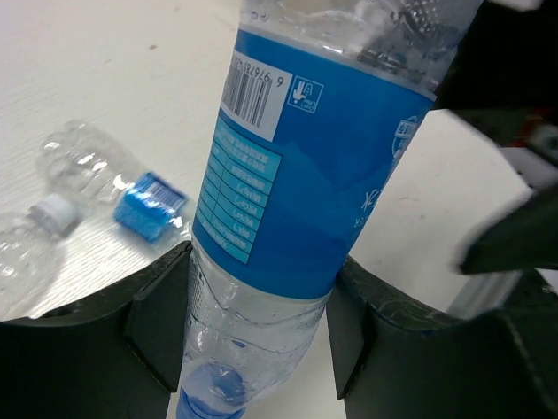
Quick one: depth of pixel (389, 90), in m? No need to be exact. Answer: 0.08 metres
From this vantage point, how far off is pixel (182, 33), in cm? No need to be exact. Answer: 43 centimetres
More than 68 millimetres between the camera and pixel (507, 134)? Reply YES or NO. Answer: YES
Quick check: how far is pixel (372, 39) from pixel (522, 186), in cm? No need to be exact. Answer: 63 centimetres
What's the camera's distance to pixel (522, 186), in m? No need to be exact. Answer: 0.58 metres
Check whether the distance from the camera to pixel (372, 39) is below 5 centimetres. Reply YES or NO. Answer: NO
